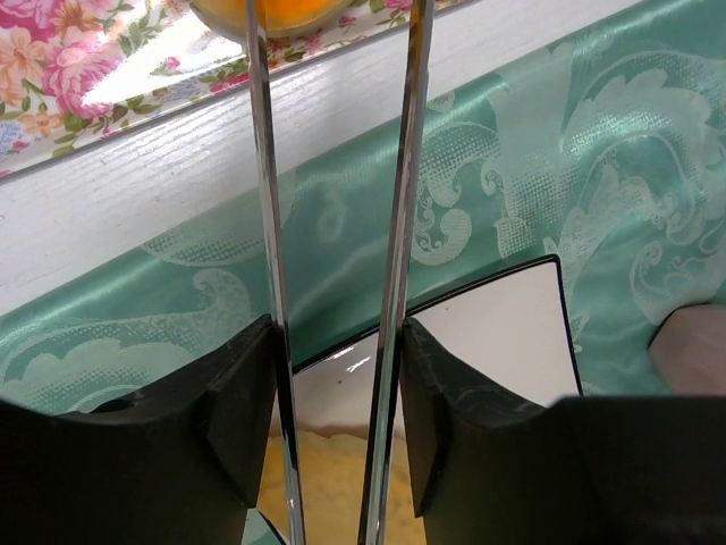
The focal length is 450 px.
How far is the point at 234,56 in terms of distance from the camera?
0.640ft

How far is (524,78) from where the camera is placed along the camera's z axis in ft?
0.728

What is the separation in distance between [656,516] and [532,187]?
23.7 cm

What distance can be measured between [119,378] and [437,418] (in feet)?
0.664

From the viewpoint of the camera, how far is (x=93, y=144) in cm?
19.7

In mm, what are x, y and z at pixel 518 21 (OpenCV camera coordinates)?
(82, -127, 220)

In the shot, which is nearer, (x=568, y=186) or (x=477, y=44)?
(x=477, y=44)

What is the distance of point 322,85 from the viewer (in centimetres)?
21.0

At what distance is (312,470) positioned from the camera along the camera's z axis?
22.3 cm

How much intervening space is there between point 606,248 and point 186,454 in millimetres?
274

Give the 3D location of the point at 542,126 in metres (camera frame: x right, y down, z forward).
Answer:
(0.099, -0.079, 0.233)

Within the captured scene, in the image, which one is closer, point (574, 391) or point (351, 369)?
point (351, 369)

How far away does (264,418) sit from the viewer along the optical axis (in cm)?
12.9

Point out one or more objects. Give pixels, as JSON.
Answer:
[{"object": "round orange bun", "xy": [289, 11]}]

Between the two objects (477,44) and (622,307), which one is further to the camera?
(622,307)

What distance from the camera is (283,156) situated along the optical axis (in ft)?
0.706

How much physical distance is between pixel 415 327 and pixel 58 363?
18.7 centimetres

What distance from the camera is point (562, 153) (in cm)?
24.1
